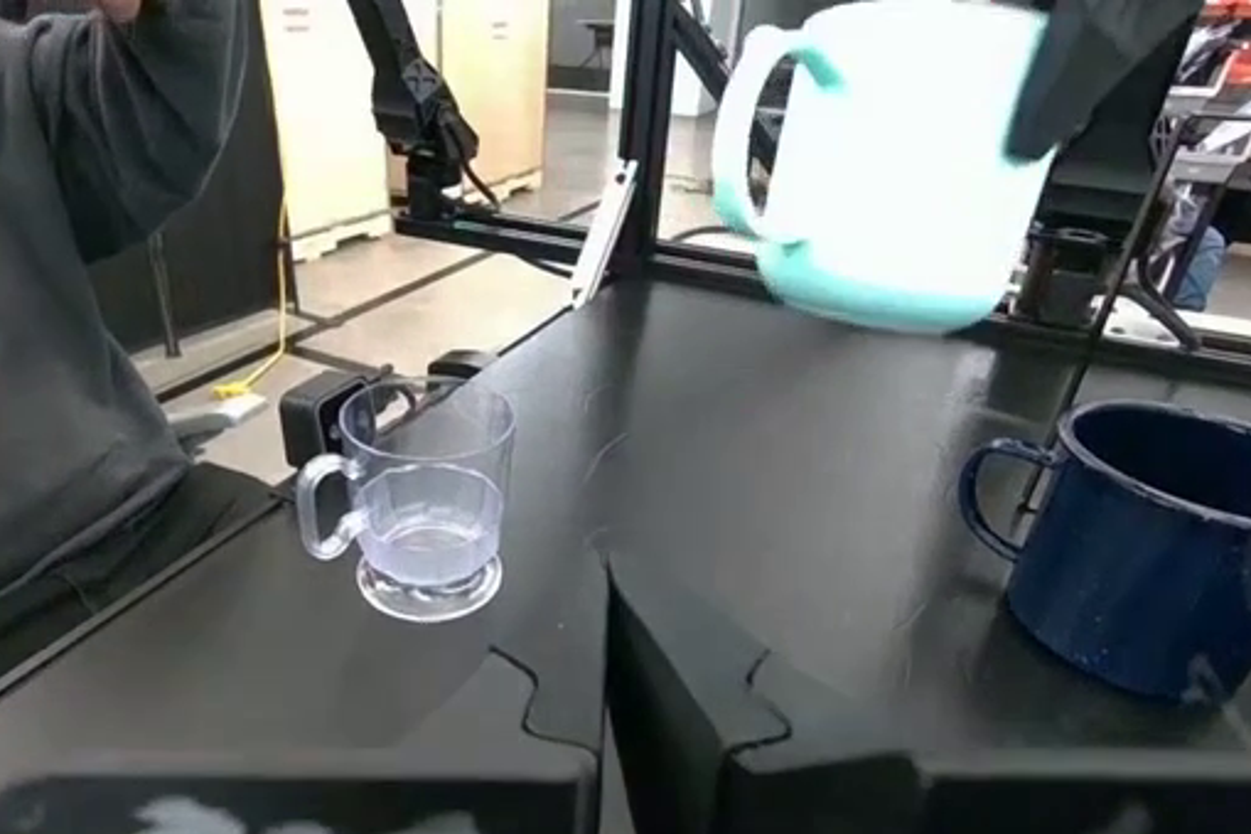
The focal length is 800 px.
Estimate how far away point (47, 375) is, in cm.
69.1
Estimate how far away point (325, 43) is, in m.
2.973
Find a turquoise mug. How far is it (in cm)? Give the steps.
Pixel: (888, 230)
Edges: (713, 167), (1048, 167)
Apparent span = 1048 - 713 = 335 px
Real span ≈ 10.3 cm
Distance = focal length × real span / apparent span = 800 × 10.3 / 335 = 24.6 cm
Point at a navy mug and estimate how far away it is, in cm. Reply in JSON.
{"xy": [1161, 557], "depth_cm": 29.2}
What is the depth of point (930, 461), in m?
0.478
